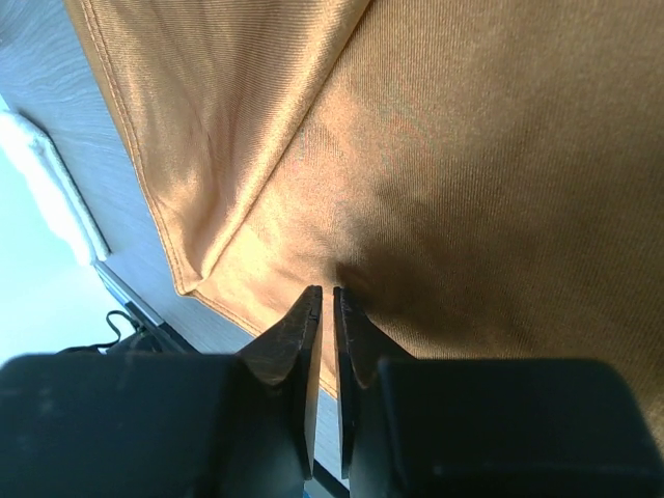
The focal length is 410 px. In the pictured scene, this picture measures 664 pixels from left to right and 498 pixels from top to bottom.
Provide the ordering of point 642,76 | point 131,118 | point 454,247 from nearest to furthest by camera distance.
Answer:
point 642,76
point 454,247
point 131,118

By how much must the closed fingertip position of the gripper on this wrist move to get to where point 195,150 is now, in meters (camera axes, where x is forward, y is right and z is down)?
(0.031, -0.059, -0.061)

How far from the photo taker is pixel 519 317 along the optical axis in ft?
0.329

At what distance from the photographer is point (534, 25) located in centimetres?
6.8

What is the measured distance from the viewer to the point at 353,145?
112 millimetres

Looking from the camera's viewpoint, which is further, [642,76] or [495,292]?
[495,292]

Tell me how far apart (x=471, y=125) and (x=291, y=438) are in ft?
0.232

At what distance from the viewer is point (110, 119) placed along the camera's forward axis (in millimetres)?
261

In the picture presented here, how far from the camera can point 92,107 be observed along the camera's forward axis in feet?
0.909

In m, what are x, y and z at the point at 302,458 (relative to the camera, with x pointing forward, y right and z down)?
(0.088, -0.007, 0.046)

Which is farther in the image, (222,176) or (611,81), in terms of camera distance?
(222,176)

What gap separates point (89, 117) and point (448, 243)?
29.8cm

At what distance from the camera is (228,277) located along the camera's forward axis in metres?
0.227

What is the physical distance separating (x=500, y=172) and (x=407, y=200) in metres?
0.027

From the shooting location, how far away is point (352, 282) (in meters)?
0.144

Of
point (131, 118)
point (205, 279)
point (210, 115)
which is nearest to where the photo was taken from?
point (210, 115)

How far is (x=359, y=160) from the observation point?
113mm

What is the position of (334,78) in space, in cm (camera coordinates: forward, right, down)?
(10.6, 0.0, -4.4)

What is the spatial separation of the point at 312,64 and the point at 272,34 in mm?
17

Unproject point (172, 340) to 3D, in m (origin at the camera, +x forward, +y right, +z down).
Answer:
(0.486, -0.193, 0.111)

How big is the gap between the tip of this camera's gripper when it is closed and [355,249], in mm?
27

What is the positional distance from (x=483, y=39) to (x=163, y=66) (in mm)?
137

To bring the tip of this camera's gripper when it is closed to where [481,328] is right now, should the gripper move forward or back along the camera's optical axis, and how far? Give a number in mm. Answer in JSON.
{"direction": "back", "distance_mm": 38}

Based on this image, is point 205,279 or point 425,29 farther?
point 205,279

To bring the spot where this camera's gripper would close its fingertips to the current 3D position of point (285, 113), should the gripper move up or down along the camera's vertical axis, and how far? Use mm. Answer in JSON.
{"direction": "up", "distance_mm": 58}

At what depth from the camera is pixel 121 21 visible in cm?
16.5

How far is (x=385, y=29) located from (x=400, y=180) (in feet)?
0.115
